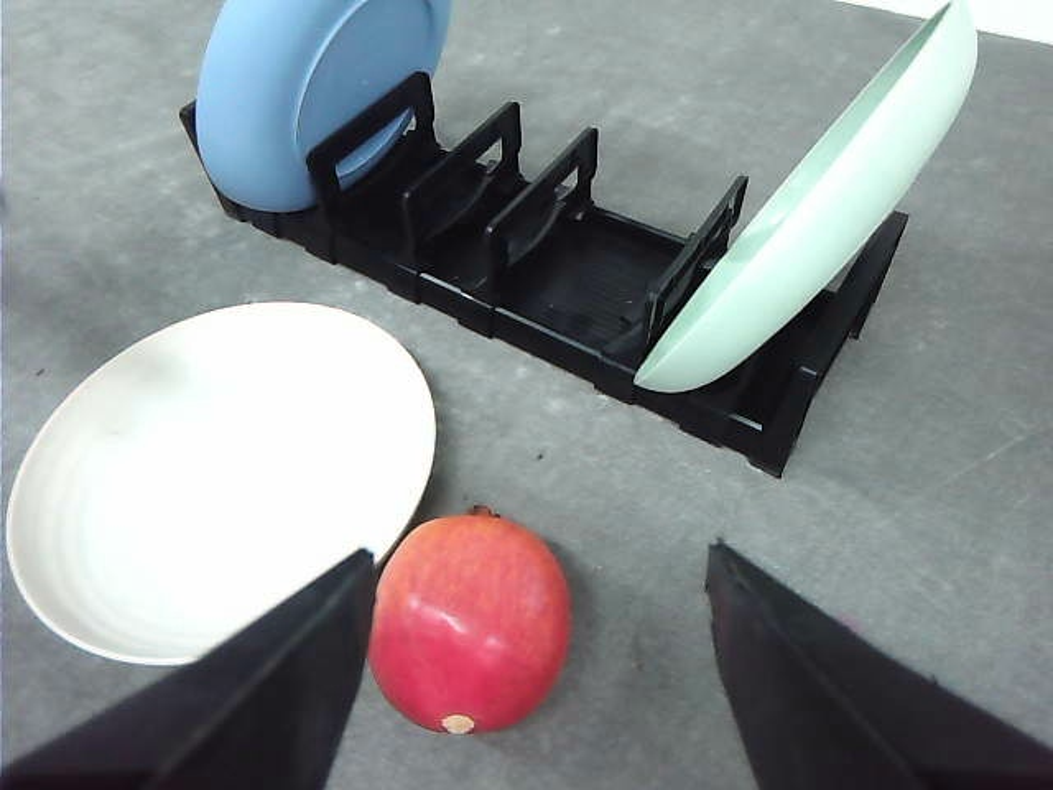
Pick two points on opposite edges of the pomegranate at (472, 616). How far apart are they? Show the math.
Physical span ≈ 8.1 cm
Endpoints: (458, 733), (486, 510)
Span in pixels = √((486 - 458)² + (733 - 510)²) = 225 px
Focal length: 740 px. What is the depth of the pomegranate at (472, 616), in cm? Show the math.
Distance = focal length · physical span / span in pixels = 740 · 8.1 / 225 = 26.6 cm
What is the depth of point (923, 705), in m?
0.08
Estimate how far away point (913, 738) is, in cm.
7.2
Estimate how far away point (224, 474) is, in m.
0.38
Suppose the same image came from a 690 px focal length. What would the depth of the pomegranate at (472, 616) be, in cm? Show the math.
Distance = focal length · physical span / span in pixels = 690 · 8.1 / 225 = 24.8 cm
